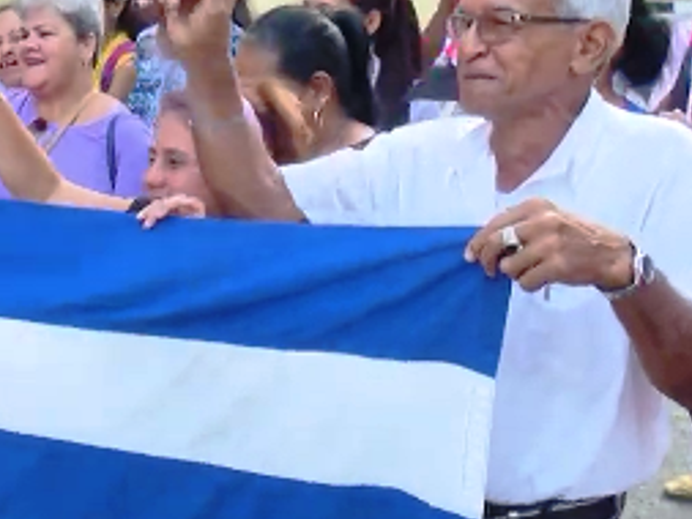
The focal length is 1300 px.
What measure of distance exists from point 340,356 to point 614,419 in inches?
16.2

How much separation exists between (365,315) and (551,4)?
0.54 metres

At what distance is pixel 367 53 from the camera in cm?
337

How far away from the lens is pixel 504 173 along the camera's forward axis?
213 centimetres

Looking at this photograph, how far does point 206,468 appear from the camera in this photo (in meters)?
2.16

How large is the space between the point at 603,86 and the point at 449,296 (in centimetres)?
187

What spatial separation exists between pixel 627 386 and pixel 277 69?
1267 millimetres

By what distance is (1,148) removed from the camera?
97.3 inches

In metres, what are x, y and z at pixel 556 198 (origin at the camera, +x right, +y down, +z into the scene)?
(0.32, -0.09, 2.06)

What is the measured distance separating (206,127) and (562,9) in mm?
599

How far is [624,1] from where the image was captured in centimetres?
207

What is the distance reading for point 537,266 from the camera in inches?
68.3

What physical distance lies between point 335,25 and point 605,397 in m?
1.40

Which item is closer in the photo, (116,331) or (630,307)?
(630,307)

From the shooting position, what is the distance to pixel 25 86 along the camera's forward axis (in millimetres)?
3199

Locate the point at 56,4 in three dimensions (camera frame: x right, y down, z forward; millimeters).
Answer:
(-724, -643, 3202)

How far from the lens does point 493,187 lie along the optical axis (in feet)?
7.00

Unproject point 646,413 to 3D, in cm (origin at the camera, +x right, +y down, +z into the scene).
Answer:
(46, 24, 211)

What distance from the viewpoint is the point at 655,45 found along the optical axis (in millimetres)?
3892
